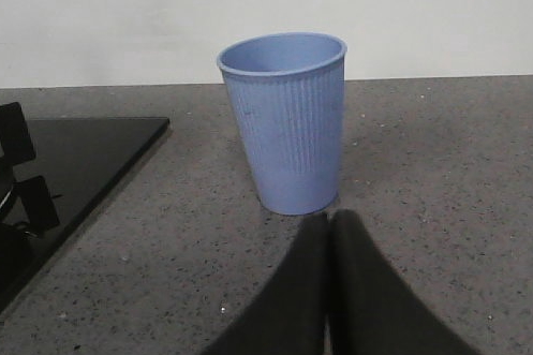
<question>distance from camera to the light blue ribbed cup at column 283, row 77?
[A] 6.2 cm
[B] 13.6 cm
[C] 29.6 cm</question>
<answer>[C]</answer>
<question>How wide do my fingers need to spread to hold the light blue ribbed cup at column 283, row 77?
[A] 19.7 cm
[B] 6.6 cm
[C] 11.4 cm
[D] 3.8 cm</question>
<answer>[B]</answer>
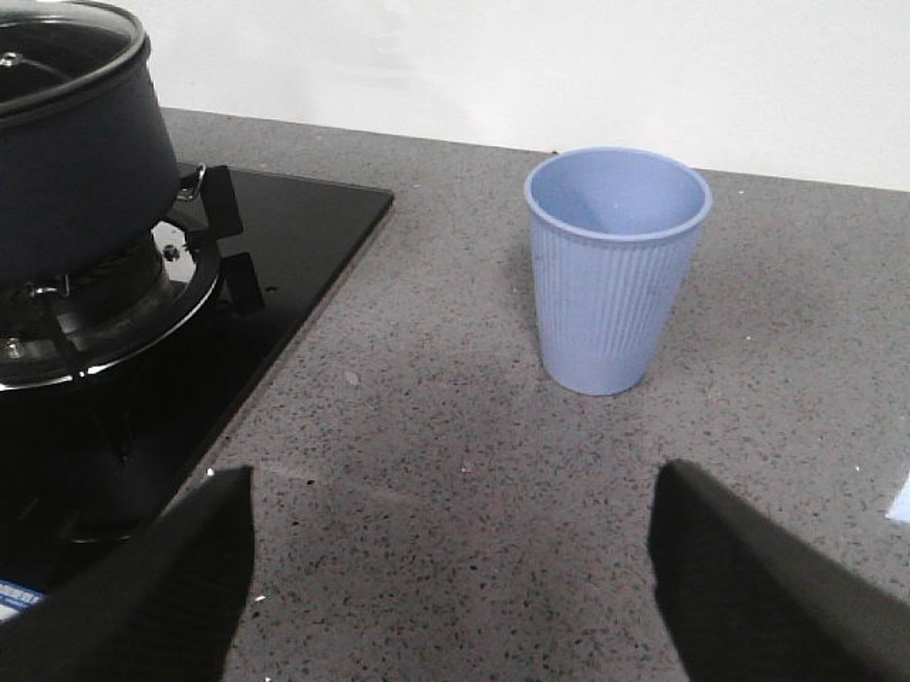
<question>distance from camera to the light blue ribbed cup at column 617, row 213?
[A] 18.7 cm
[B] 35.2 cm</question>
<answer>[B]</answer>
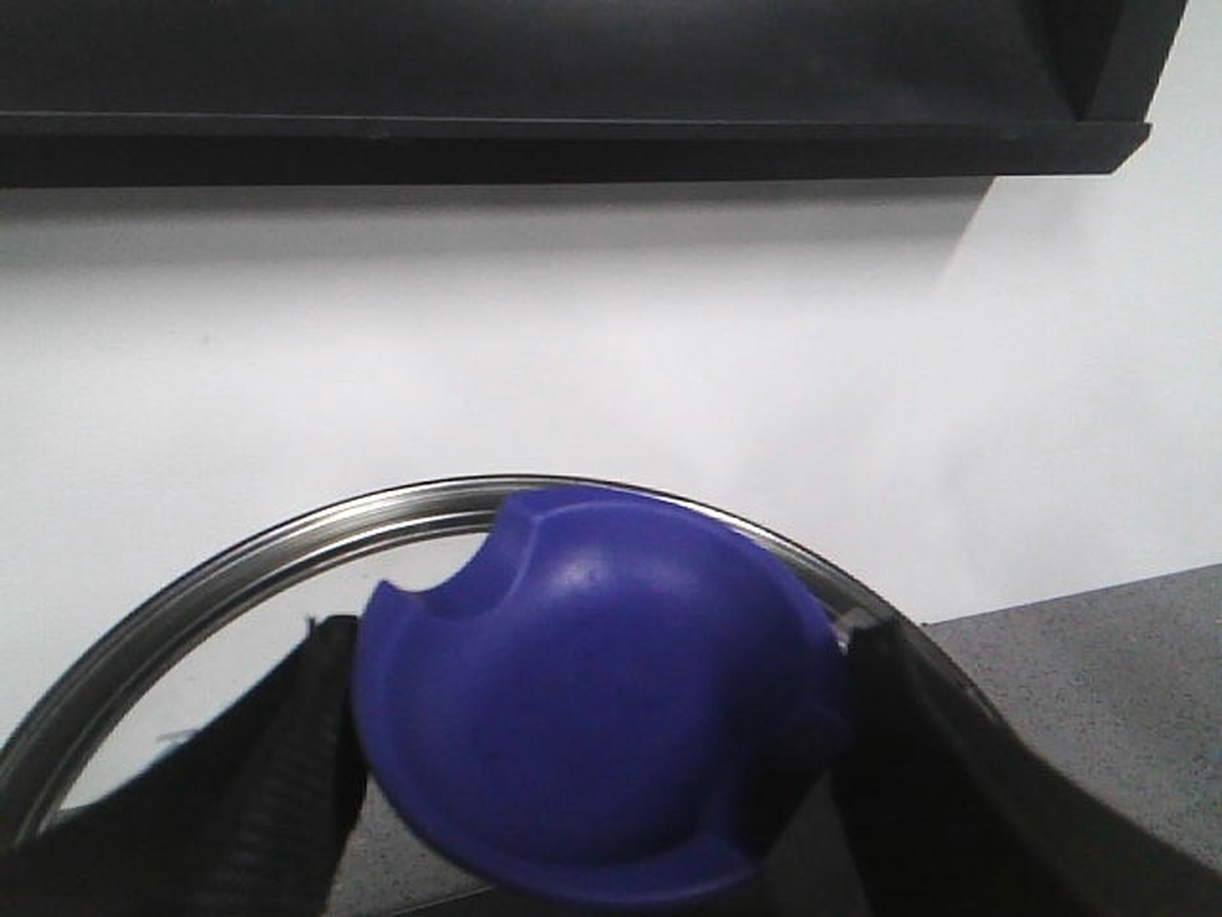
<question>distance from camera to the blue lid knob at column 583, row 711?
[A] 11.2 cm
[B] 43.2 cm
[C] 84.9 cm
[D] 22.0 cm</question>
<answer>[A]</answer>
